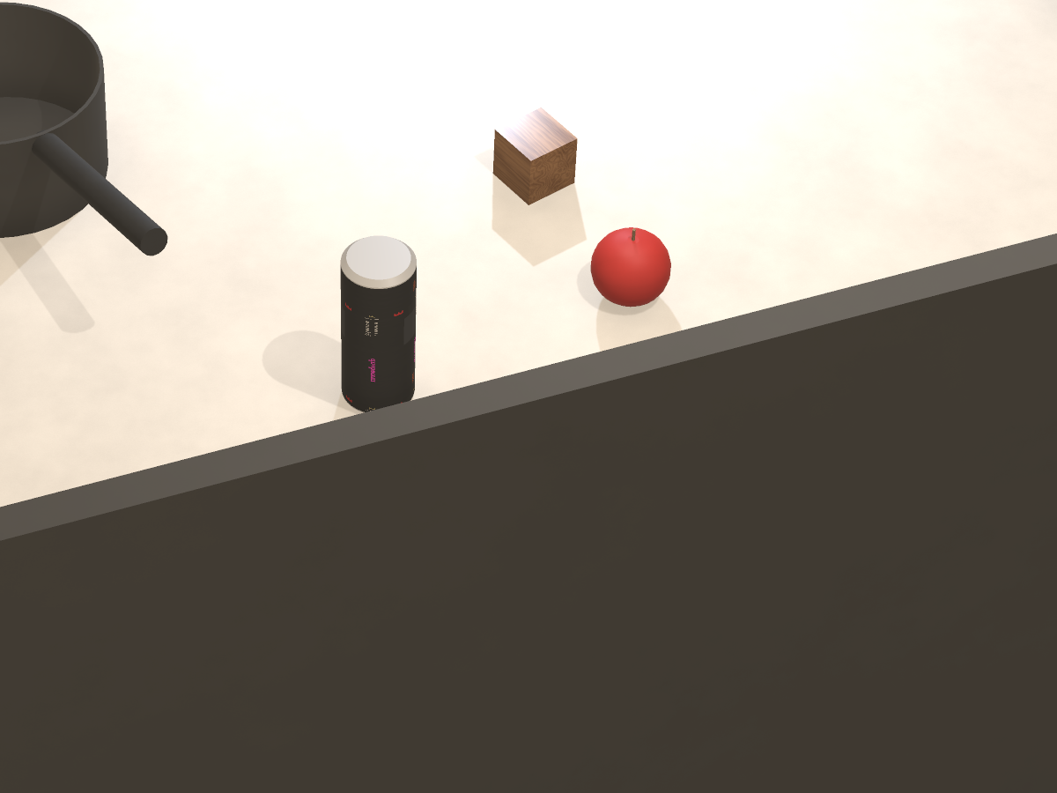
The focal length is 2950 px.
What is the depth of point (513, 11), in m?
2.461
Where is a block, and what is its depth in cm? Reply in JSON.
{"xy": [535, 156], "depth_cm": 226.5}
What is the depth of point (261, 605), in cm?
143.7
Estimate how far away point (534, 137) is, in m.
2.281
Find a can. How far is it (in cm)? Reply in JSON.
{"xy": [378, 322], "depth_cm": 205.8}
